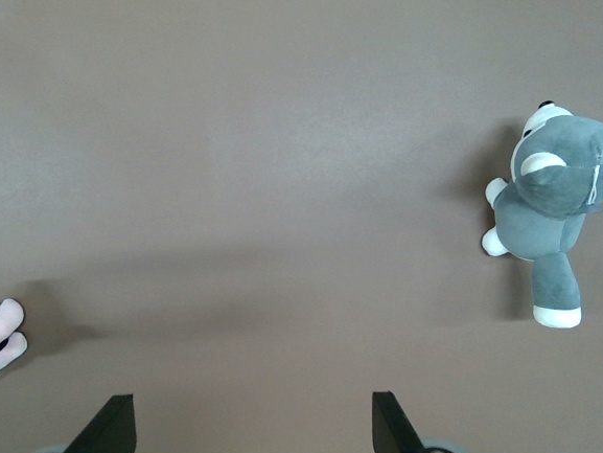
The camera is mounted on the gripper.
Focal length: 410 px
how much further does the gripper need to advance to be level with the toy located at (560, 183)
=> 28.6 centimeters.
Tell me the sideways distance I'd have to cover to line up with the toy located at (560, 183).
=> 32.0 centimeters right.
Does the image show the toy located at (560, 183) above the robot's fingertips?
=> Yes.
